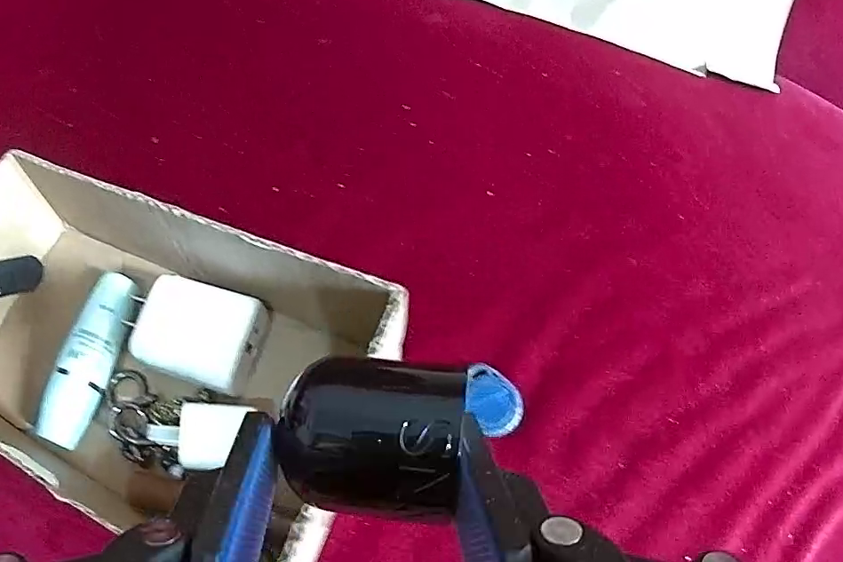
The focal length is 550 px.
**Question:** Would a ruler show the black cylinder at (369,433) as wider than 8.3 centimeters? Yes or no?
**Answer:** No

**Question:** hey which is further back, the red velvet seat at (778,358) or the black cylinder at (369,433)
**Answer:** The red velvet seat

